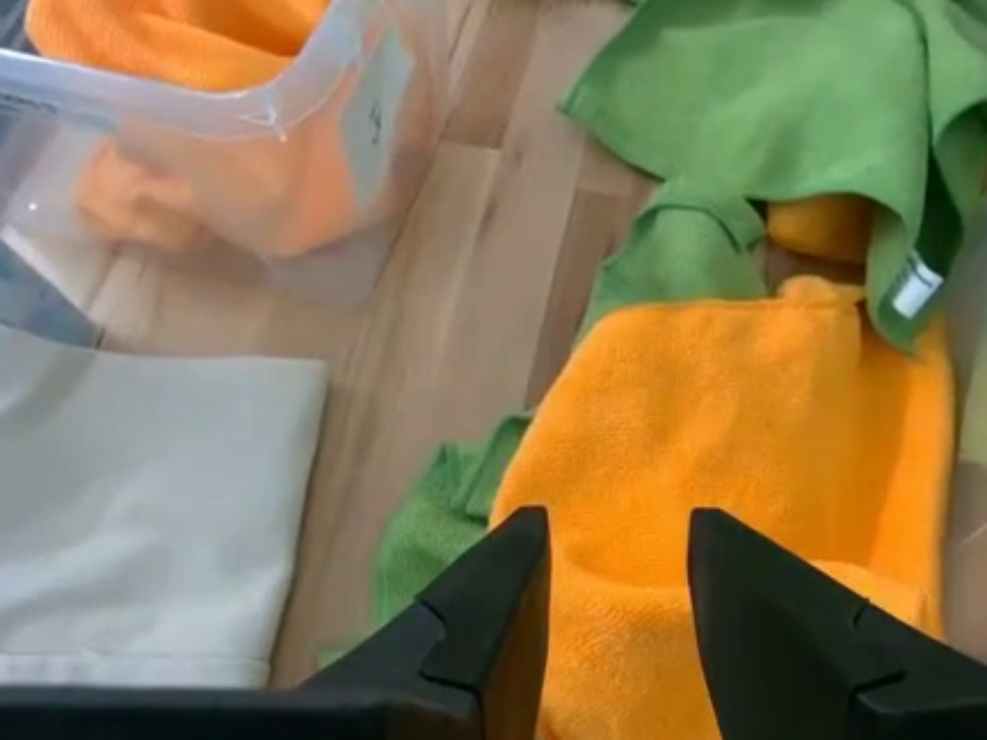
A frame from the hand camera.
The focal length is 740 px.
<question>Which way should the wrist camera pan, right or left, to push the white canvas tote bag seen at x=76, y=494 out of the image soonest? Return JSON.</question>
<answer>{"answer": "right"}</answer>
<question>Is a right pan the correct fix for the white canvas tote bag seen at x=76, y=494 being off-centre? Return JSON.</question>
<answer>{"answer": "no"}</answer>
